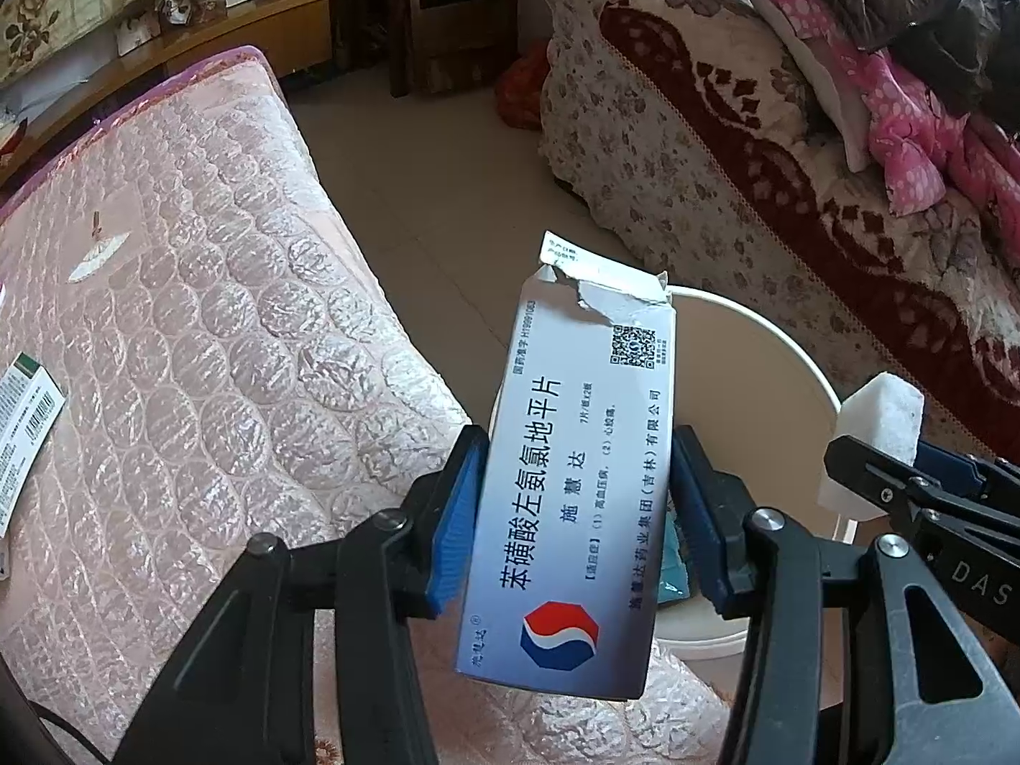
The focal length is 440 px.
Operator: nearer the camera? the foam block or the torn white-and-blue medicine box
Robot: The torn white-and-blue medicine box is closest.
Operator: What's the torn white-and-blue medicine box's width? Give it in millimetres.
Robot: roughly 43 mm
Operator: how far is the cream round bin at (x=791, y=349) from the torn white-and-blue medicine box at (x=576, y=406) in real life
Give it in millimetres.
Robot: Straight line: 274 mm.
